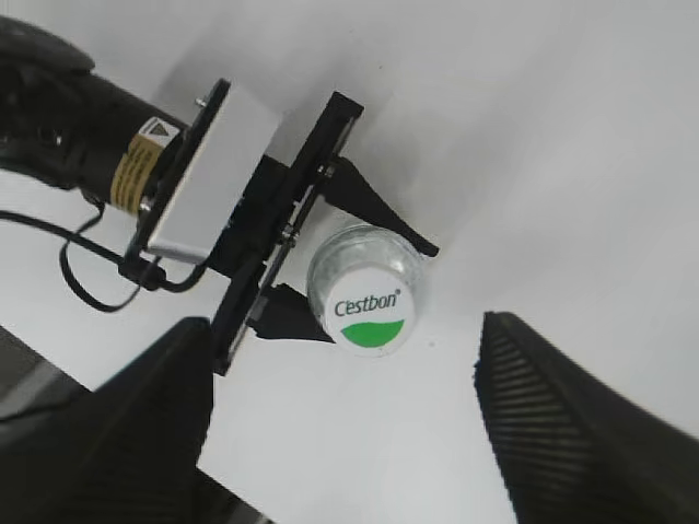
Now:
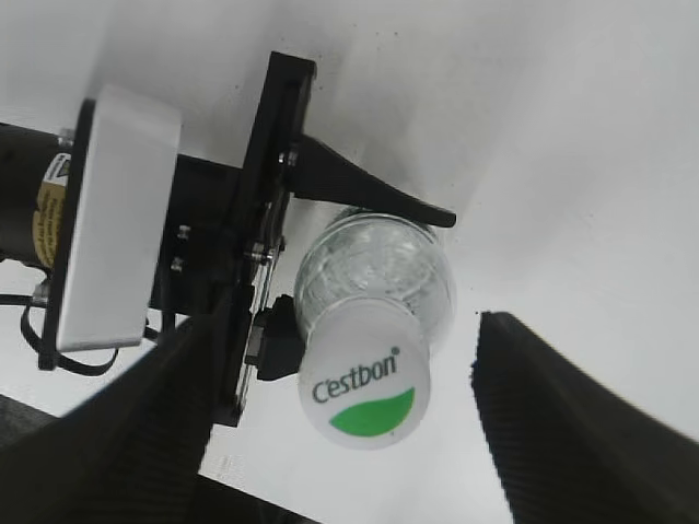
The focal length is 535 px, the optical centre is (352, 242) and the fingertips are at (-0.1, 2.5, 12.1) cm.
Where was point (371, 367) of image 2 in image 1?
[378, 299]
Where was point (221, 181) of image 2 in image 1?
[272, 172]
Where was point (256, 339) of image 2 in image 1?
[260, 307]
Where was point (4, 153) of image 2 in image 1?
[111, 103]
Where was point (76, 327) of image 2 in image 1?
[169, 233]
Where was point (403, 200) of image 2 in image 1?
[401, 223]
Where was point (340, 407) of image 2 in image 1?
[351, 322]
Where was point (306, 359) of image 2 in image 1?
[334, 285]
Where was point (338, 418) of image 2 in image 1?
[348, 329]
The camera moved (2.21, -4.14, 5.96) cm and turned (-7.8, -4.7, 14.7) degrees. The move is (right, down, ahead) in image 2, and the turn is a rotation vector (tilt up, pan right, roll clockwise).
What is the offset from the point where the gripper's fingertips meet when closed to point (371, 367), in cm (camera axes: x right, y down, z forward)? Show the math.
In image 1: (378, 299)
Lens distortion: small
With the camera's turn undone = (378, 299) rotated by (7.8, 4.7, -14.7) degrees = (426, 213)
Shift in y = 213 - 367 = -154 px
Pixels from centre = 213 - 242 = -29 px
Depth = (focal length × move down - pixels from centre × move ahead) / shift = (535 × (-4.14) - (-29) × 5.96) / (-154) = (-2214.9 - (-172.84)) / (-154) = -2042.06 / (-154) = 13.3 cm
Right of the camera = (x - centre x) × depth / focal length = (371 - 352) × 13.3 / 535 = 0.5 cm
Down from the camera = (y - centre y) × depth / focal length = (367 - 242) × 13.3 / 535 = 3.1 cm
From the fingertips = (right, down, depth) - fingertips = (0.5, 3.1, 13.3) - (-0.1, 2.5, 12.1) = (0.6, 0.6, 1.2) cm
Between the fingers? maybe
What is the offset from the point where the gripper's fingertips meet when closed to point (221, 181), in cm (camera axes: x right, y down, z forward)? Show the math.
In image 1: (272, 172)
Lens distortion: small
With the camera's turn undone = (272, 172) rotated by (7.8, 4.7, -14.7) degrees = (290, 116)
Shift in x = 290 - 221 = 69 px
Pixels from centre = 290 - 352 = -62 px
Depth = (focal length × move right - pixels from centre × move ahead) / shift = (535 × 2.21 - (-62) × 5.96) / 69 = (1182.35 - (-369.52)) / 69 = 1551.87 / 69 = 22.5 cm
Right of the camera = (x - centre x) × depth / focal length = (221 - 352) × 22.5 / 535 = -5.5 cm
Down from the camera = (y - centre y) × depth / focal length = (181 - 242) × 22.5 / 535 = -2.6 cm
From the fingertips = (right, down, depth) - fingertips = (-5.5, -2.6, 22.5) - (-0.1, 2.5, 12.1) = (-5.4, -5.1, 10.4) cm
Between the fingers? no
